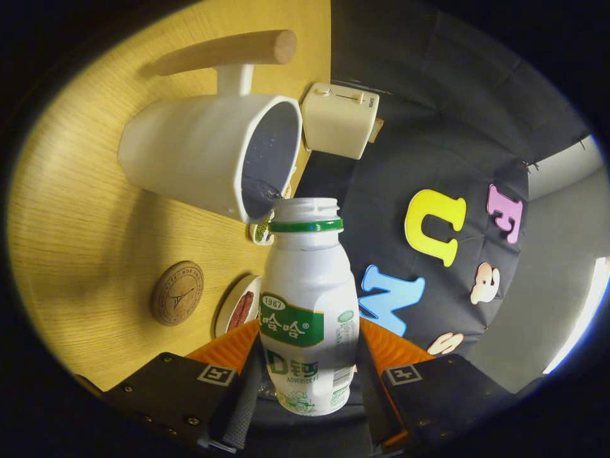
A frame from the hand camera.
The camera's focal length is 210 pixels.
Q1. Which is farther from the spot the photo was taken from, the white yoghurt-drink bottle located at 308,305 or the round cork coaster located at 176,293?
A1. The round cork coaster

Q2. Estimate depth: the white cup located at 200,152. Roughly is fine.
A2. 61 mm

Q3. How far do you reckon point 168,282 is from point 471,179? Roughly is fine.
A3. 1032 mm

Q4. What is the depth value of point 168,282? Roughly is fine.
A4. 176 mm

